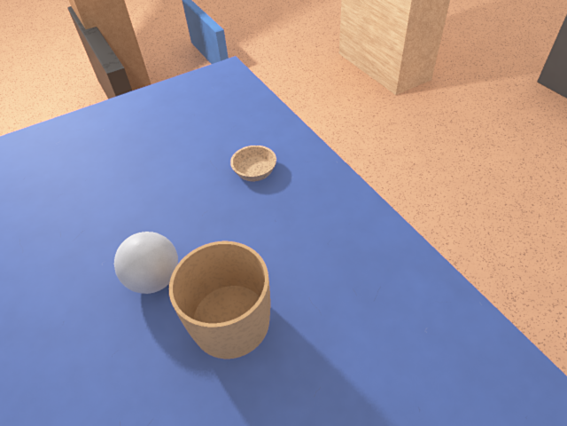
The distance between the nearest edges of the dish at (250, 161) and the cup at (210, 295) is 16 cm.
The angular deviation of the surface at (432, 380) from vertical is 90°.
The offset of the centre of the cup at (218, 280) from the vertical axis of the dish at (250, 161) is 23 cm.
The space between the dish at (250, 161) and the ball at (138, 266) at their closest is 14 cm.
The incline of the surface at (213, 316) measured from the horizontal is 0°.
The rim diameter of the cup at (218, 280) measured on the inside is 8 cm.
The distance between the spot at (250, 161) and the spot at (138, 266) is 24 cm.
